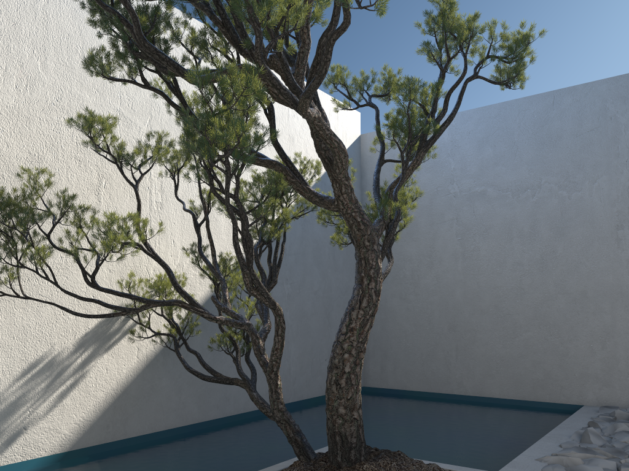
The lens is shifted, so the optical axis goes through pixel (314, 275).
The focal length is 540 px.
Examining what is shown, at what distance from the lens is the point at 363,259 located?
2.53 meters

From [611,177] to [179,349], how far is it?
3.74m

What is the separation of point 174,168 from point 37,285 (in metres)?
1.07

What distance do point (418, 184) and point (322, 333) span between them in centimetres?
181

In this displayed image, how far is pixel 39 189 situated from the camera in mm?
2806

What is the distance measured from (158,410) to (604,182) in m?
3.97

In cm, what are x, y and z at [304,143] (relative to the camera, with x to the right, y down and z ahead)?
(-9, -124, 514)

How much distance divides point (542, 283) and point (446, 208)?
1.16 metres

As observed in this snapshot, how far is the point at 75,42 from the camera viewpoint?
3.28 metres

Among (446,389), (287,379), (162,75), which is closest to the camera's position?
(162,75)

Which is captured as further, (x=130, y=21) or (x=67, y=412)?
(x=67, y=412)

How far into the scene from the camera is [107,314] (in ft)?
8.68

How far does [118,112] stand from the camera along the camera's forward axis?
11.5 ft

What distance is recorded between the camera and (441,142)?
543 centimetres

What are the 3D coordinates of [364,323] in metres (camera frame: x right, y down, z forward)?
(0.22, 0.22, 2.44)

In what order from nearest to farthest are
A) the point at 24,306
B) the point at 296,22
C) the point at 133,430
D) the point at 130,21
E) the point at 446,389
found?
1. the point at 296,22
2. the point at 130,21
3. the point at 24,306
4. the point at 133,430
5. the point at 446,389

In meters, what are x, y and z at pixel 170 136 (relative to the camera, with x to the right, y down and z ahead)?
(-1.02, -0.98, 3.84)

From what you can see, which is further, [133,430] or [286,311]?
[286,311]

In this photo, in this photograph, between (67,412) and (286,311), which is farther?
(286,311)

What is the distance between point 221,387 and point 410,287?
232cm

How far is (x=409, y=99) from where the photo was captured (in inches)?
102

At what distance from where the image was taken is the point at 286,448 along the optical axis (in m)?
3.36

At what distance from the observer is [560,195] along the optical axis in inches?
187
